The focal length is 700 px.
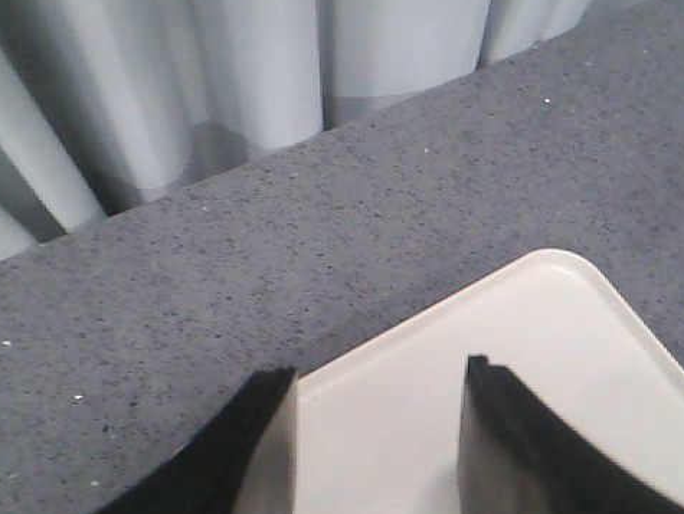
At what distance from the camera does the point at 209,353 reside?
1.424 feet

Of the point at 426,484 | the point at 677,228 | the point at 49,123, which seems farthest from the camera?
the point at 677,228

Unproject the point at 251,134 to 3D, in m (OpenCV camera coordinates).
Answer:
(-0.065, -0.088, 0.513)

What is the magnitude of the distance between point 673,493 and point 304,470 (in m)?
0.207

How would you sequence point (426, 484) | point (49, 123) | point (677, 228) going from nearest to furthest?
1. point (426, 484)
2. point (49, 123)
3. point (677, 228)

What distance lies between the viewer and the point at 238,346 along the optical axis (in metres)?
0.436

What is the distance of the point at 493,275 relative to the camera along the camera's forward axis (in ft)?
1.470

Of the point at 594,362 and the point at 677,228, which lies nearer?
the point at 594,362

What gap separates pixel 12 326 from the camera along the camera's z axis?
0.442 m

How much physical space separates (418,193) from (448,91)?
10.0 centimetres

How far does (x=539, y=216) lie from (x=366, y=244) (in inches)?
4.85

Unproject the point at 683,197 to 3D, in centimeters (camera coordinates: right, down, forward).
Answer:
(24.4, -4.2, 49.5)

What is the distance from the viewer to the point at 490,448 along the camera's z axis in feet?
0.328

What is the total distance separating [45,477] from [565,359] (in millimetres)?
305

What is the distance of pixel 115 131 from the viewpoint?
0.452 m

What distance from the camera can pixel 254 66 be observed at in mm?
452

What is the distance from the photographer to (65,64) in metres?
0.402

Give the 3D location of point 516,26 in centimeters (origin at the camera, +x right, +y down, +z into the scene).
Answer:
(13.5, -17.9, 54.3)

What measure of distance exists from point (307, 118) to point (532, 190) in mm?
169

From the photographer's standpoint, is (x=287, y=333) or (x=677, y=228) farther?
(x=677, y=228)

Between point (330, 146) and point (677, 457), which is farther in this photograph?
point (330, 146)

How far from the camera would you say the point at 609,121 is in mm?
529

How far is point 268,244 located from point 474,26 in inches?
8.64
